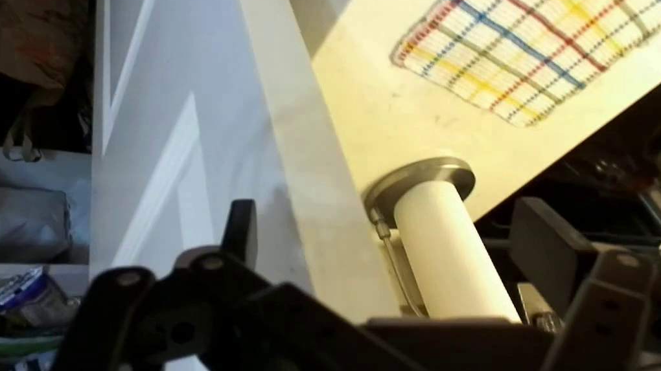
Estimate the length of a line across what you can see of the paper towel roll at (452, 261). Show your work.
Physical size ~ 10.2 cm
Opposite edges: (416, 279), (483, 246)
Size in the image = sqrt((483 - 416)**2 + (279 - 246)**2) = 75 px
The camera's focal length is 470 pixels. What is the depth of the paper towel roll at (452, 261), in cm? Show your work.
Depth = focal length * physical size / size in the image = 470 * 10.2 / 75 = 63.9 cm
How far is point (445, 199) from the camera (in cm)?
68.3
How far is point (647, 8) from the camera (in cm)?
53.3
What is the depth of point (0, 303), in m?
0.846
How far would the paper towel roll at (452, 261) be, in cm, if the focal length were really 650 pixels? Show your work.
Depth = focal length * physical size / size in the image = 650 * 10.2 / 75 = 88.4 cm
